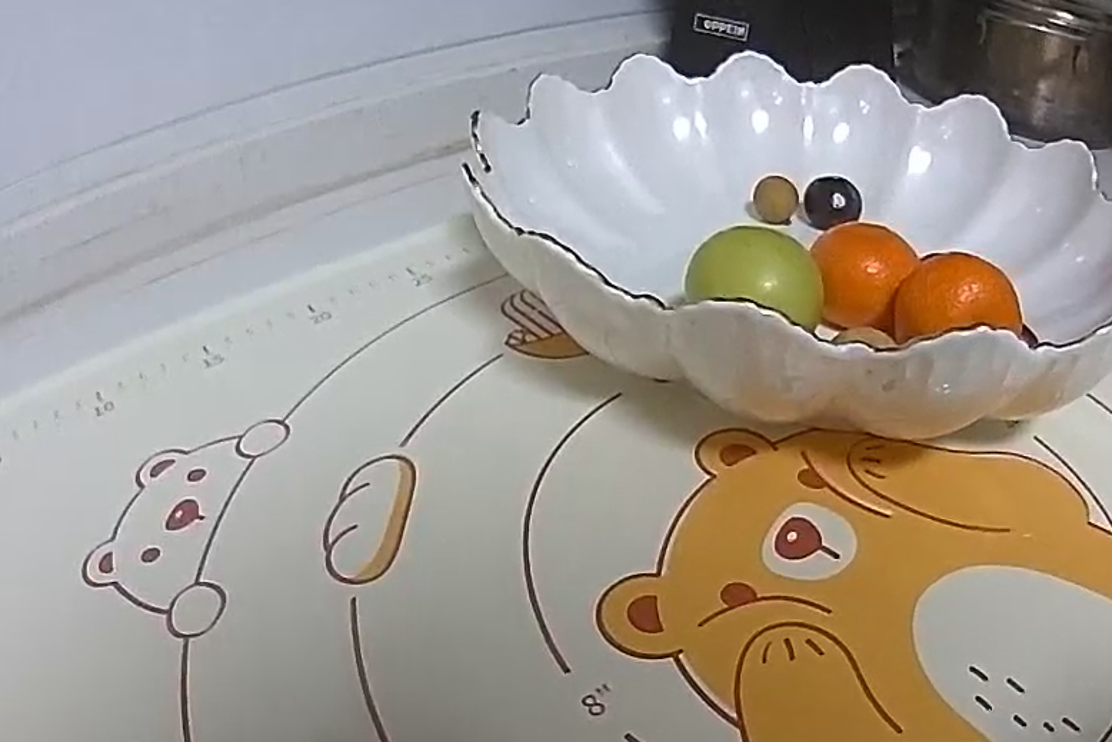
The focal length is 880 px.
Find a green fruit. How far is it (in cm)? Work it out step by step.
Location: (761, 265)
Edges: (694, 254), (823, 287)
Size in pixels = √((823 − 694)² + (287 − 254)²) = 133 px
True size ≈ 4.5 cm
Distance from the camera = focal length × true size / size in pixels = 880 × 4.5 / 133 = 29.8 cm
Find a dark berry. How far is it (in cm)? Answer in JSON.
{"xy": [823, 200], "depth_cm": 38.0}
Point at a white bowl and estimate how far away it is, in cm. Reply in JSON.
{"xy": [602, 193], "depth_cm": 38.4}
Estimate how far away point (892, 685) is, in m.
0.21
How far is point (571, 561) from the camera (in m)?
0.25
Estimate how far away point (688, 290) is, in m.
0.29
